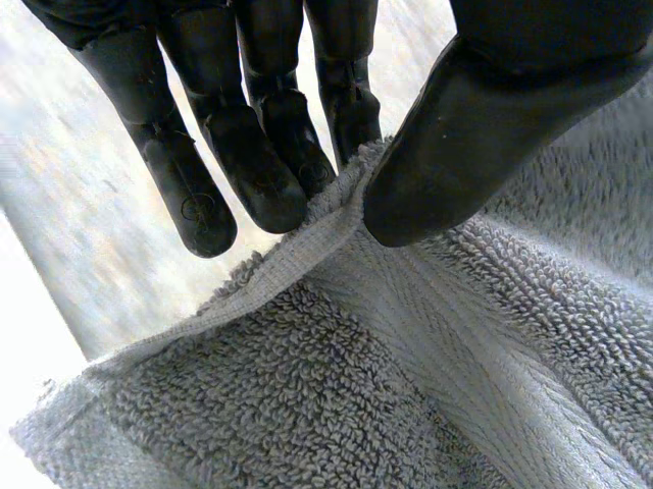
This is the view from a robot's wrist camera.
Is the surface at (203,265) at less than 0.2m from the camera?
Nope
